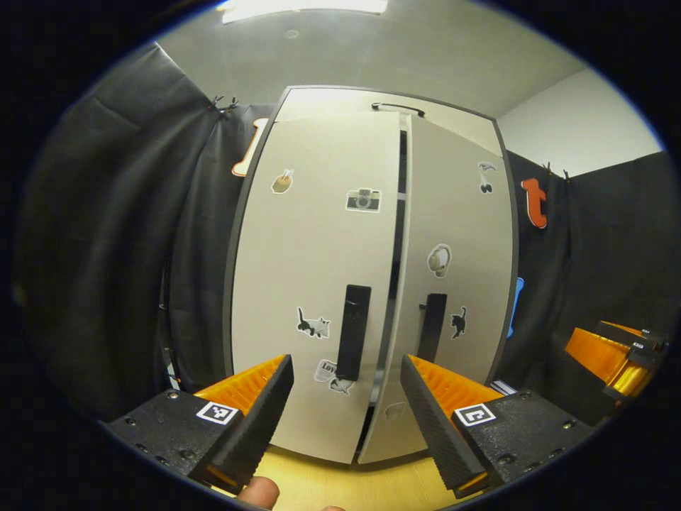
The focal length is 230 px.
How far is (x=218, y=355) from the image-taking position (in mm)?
672

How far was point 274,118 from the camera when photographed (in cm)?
35.9

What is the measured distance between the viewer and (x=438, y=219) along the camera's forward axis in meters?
0.27

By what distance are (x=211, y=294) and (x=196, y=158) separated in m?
0.58

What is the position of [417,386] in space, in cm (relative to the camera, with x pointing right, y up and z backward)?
(4.1, -8.0, -9.8)

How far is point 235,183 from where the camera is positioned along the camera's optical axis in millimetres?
720

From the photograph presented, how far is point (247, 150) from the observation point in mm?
713

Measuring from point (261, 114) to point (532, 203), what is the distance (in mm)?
1088

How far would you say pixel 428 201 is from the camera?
0.27m

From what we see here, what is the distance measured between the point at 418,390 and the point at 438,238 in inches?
8.81

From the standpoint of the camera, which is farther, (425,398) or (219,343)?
(219,343)

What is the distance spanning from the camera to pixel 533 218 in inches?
20.76

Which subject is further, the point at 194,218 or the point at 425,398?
the point at 194,218

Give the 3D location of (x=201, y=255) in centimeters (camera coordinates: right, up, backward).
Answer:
(-48.2, 0.1, -67.7)

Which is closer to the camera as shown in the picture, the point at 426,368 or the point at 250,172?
the point at 426,368

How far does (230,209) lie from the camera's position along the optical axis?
716 millimetres

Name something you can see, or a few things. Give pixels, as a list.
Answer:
- light wooden table (352, 485)

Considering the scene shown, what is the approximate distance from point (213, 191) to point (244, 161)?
16.7 centimetres
